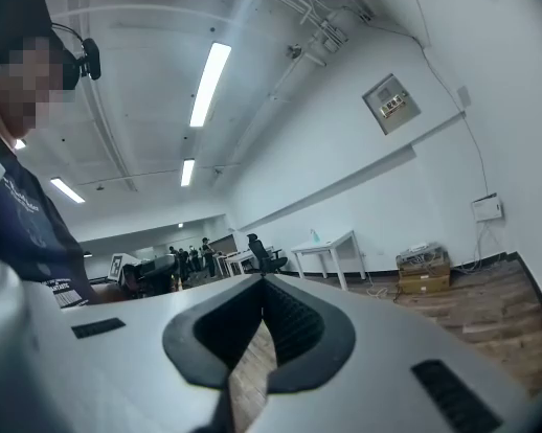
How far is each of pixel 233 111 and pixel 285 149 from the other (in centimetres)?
116.8

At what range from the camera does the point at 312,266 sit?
300.4 centimetres

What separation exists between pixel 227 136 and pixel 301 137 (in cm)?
169.1

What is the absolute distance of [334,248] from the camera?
73.99 inches

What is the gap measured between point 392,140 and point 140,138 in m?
3.98

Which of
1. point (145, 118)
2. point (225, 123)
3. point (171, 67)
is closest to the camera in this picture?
point (171, 67)

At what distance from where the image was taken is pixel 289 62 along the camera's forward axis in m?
1.64

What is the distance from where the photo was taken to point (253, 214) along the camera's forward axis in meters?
3.99

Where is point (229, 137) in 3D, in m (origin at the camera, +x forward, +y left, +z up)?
(3.113, 0.900, 1.721)

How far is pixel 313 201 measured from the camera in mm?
2624

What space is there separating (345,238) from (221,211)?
411.0 cm

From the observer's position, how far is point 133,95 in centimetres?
139.9

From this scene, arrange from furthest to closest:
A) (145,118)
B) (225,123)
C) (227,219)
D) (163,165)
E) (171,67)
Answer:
(227,219)
(163,165)
(225,123)
(145,118)
(171,67)

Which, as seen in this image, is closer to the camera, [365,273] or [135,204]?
[365,273]

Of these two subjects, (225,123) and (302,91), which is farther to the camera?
(225,123)

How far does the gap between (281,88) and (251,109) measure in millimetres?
745

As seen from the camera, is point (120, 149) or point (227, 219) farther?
point (227, 219)

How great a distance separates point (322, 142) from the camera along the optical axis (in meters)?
2.04

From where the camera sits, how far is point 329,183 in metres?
2.15

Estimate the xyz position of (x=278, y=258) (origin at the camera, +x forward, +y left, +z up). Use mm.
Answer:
(3515, -179, -951)

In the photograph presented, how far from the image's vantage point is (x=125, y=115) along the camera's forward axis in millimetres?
1619

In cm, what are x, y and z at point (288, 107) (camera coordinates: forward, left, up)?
(231.2, -31.5, 185.0)

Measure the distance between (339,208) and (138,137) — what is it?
3.77 m
